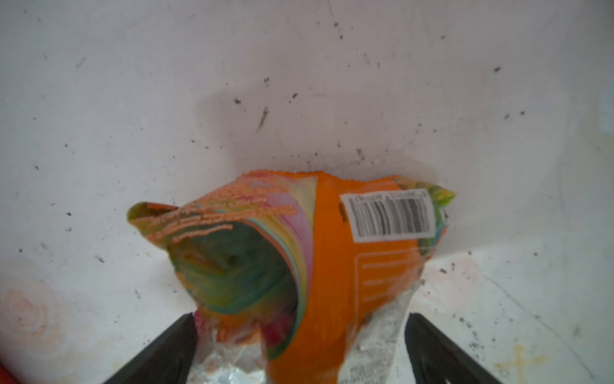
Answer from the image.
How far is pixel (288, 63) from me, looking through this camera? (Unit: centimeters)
Close to 9.6 centimeters.

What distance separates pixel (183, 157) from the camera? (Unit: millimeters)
112 millimeters or so.

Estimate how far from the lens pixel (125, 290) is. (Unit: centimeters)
I'd estimate 14.0 centimeters.

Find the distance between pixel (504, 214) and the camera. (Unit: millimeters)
Approximately 102 millimeters.

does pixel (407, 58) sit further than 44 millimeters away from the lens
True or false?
True

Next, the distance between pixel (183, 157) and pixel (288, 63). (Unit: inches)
It comes to 2.7 inches.

